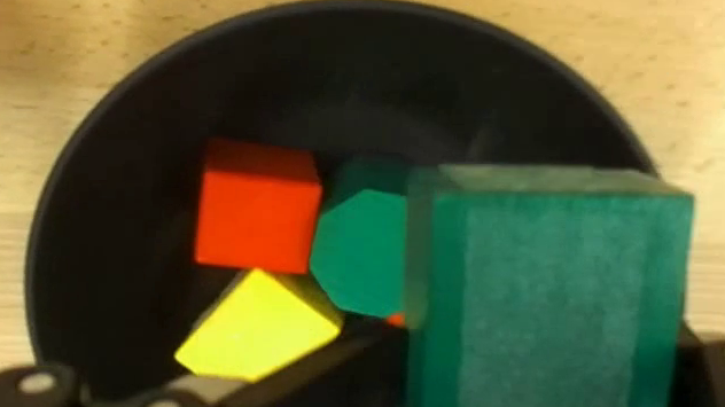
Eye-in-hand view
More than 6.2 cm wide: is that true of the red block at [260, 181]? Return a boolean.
false
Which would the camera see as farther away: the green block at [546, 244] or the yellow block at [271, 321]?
That's the yellow block.
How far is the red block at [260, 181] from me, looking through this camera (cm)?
About 22.9 cm.
